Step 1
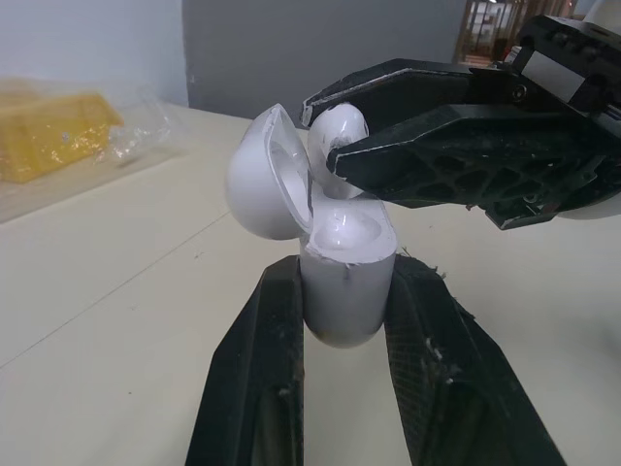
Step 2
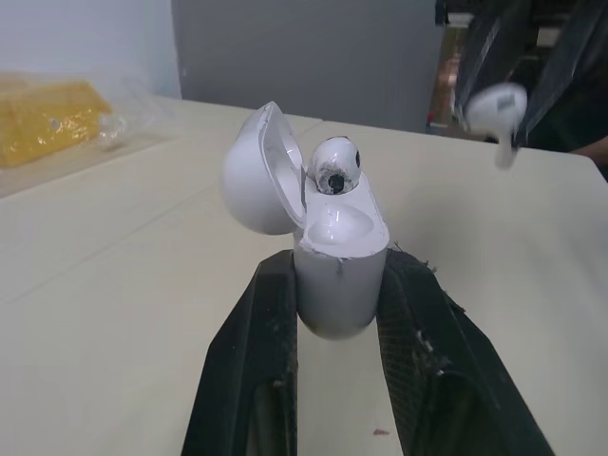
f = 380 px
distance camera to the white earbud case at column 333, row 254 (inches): 2.8
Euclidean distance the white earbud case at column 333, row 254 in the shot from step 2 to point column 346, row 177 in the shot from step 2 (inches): 0.8
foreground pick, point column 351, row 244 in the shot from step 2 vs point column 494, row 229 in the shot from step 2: point column 351, row 244 in the shot from step 2
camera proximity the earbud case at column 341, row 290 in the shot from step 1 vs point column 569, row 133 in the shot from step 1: earbud case at column 341, row 290 in the shot from step 1
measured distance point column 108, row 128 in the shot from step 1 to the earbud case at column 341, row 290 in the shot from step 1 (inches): 18.9
